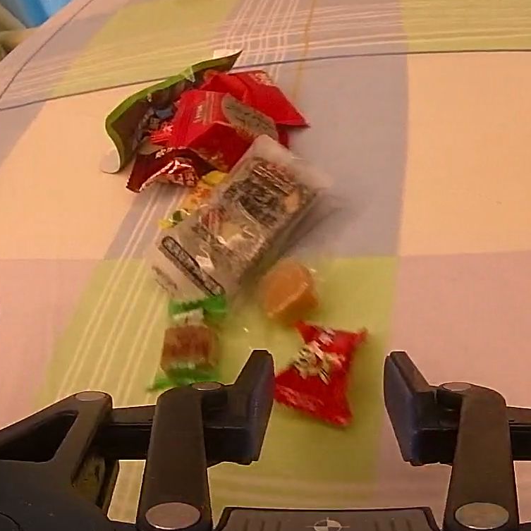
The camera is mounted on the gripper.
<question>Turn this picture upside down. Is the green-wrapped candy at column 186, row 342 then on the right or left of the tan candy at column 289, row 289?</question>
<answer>right</answer>
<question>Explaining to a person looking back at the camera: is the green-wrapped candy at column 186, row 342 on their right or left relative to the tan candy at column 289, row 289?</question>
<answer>right</answer>
